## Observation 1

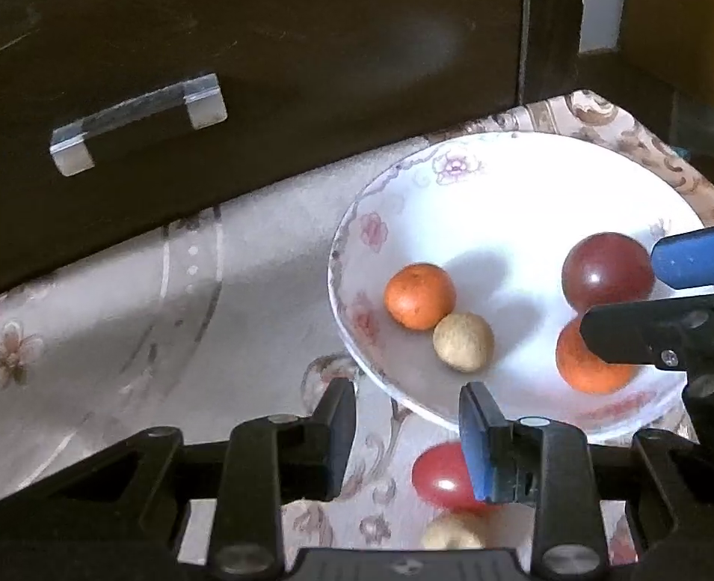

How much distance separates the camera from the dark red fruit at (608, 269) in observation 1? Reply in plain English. Its depth is about 20.4 cm.
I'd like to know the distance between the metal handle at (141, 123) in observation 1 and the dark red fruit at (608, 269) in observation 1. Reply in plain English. It comes to 21.1 cm.
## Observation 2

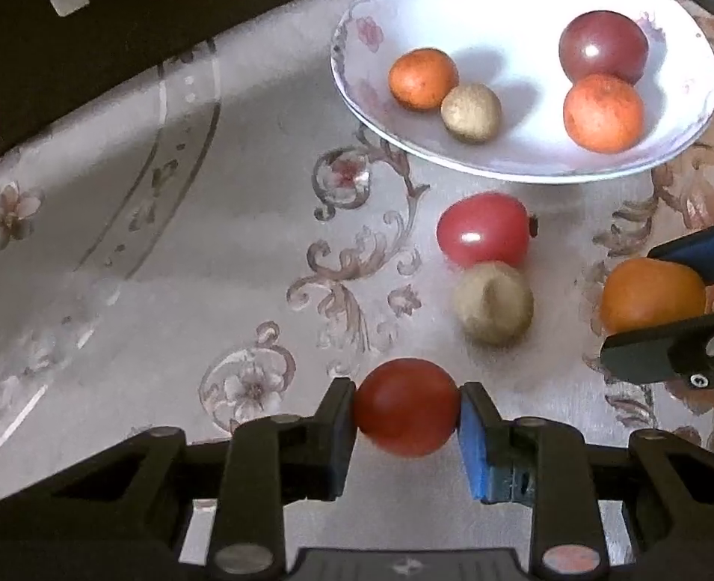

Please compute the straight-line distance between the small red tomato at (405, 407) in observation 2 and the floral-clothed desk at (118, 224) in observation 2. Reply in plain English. Roughly 16.7 cm.
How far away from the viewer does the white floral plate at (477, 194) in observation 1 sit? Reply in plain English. Around 28.1 cm.
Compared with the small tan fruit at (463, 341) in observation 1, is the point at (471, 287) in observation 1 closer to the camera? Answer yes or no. no
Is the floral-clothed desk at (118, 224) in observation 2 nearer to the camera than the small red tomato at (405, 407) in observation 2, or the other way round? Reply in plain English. Looks like the small red tomato.
